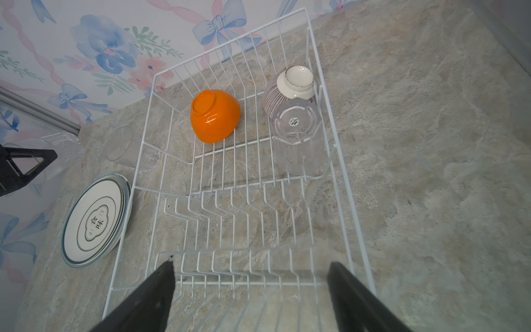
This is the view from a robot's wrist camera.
In the camera frame, which vertical direction should the end effector take to reach the orange bowl at [216, 112]: down or up?
Answer: Up
In this frame, does nudging the gripper right put more distance between it and the orange bowl at [216, 112]? True or false?
Answer: True
do the fingertips overshoot the orange bowl at [216, 112] when the gripper goes 14 centimetres forward? True or false?
Answer: False
Please state whether the orange bowl at [216, 112] is down or up from the dish rack at [251, 227] in the image frame.
Answer: Up
